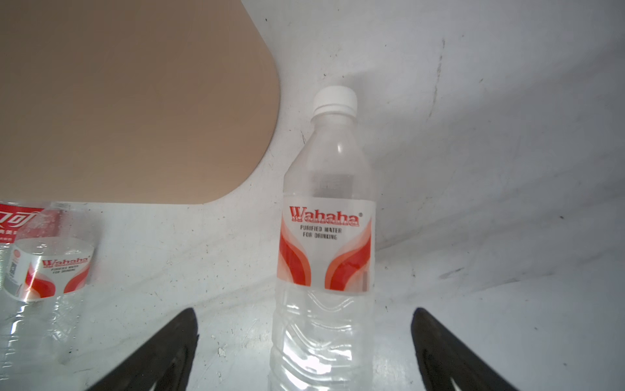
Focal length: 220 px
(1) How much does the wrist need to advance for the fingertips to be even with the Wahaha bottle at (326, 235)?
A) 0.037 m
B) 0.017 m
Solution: A
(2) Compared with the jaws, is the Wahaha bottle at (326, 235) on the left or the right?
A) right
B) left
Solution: A
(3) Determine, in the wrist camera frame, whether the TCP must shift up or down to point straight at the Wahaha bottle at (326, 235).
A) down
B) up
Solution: B
